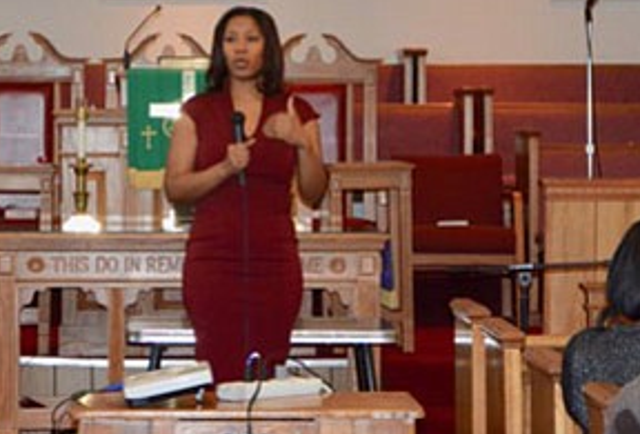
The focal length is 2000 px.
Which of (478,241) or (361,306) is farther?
(478,241)

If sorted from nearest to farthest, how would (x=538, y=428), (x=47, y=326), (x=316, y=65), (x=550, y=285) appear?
(x=538, y=428)
(x=550, y=285)
(x=47, y=326)
(x=316, y=65)

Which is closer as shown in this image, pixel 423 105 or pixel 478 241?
pixel 478 241

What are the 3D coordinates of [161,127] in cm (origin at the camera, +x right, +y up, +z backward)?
(-65, 36, -814)

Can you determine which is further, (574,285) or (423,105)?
(423,105)

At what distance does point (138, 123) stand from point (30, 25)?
4178mm

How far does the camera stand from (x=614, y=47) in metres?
12.3

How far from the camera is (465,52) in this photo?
1227cm

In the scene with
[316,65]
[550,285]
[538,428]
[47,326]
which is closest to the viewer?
[538,428]

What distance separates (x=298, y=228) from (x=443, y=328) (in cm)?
189

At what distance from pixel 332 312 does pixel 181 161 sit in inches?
131

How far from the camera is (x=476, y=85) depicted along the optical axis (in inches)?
476

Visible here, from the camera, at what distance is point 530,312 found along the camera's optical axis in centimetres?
936

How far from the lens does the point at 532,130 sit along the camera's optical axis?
10552 mm

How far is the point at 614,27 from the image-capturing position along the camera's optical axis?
40.4ft

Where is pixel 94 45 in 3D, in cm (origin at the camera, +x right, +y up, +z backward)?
(-137, 104, -1208)

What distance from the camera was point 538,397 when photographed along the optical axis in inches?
175

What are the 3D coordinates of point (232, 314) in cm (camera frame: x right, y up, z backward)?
(-24, -26, -542)

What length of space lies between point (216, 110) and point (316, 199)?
0.36 metres

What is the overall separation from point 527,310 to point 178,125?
3.76 meters

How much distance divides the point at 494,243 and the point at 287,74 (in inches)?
75.6

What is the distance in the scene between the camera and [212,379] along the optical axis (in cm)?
479

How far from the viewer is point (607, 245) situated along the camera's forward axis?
7190 millimetres
